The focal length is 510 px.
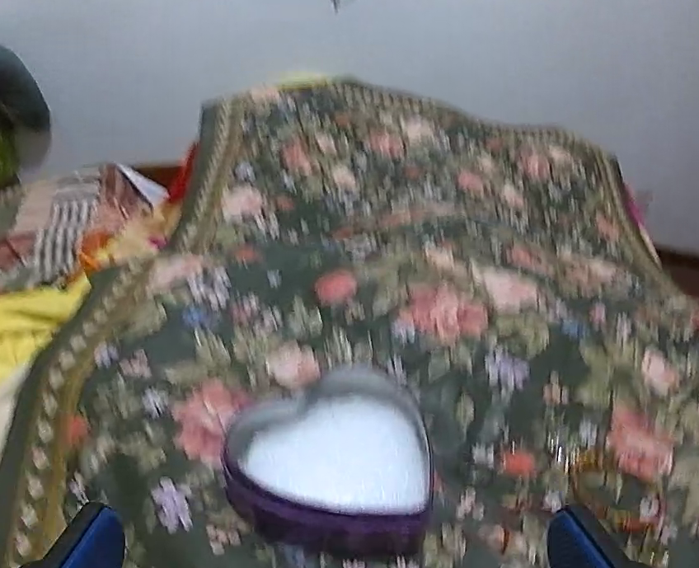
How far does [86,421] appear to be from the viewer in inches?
10.20

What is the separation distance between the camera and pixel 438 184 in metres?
0.71

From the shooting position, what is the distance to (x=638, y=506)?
238 mm

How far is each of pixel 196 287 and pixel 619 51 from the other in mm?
1681

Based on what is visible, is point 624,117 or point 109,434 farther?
point 624,117

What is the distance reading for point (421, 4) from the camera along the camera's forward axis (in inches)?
53.61

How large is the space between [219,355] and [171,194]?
1.641ft

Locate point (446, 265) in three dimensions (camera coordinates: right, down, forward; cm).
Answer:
(7.6, -1.6, 39.5)

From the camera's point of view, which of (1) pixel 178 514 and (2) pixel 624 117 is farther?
(2) pixel 624 117

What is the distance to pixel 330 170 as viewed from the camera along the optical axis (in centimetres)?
71.8

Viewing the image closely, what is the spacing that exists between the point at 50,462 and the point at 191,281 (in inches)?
6.51

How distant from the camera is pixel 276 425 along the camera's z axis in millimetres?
242

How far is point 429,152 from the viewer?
31.15 inches

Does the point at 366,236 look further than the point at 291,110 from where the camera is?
No

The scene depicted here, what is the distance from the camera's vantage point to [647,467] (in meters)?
0.26

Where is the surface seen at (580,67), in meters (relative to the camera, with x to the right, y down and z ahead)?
(0.760, -0.748, 1.460)

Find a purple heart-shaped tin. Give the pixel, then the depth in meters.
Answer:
[328, 468], 0.222 meters

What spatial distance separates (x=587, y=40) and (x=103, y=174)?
1.48m
